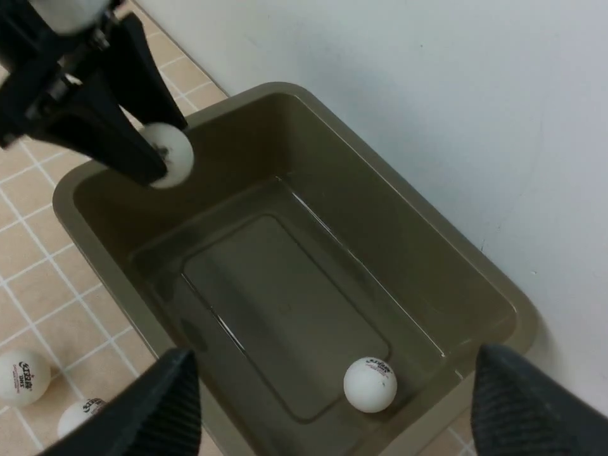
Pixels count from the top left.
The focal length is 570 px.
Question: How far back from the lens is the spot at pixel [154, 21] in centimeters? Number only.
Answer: 69.5

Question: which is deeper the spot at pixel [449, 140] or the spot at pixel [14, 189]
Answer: spot at pixel [14, 189]

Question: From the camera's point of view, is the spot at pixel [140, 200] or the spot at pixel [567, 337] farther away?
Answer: spot at pixel [140, 200]

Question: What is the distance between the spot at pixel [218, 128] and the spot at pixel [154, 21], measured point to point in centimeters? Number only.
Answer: 27.9

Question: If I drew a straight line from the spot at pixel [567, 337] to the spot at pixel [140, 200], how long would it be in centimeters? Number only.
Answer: 34.7

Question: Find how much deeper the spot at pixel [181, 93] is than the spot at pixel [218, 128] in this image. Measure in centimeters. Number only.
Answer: 13.1

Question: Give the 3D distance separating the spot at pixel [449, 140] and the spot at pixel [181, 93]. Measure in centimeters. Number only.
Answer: 32.9

